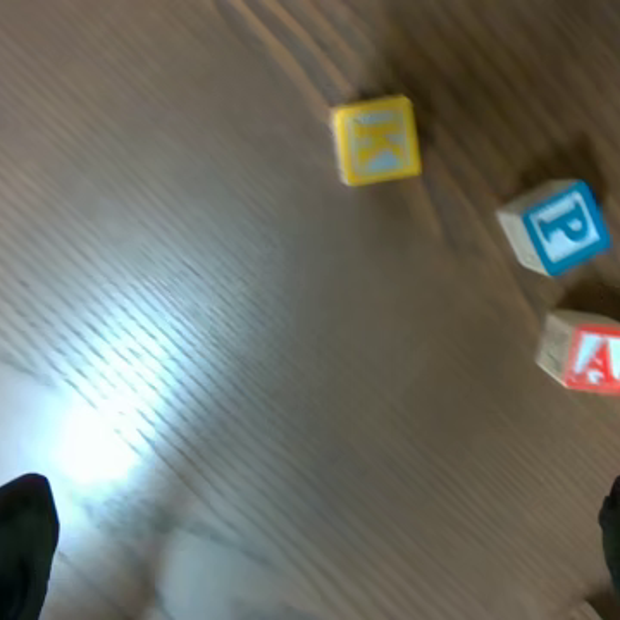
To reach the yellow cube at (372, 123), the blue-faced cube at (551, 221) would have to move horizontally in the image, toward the left.
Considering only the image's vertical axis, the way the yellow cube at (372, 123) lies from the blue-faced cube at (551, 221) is up.
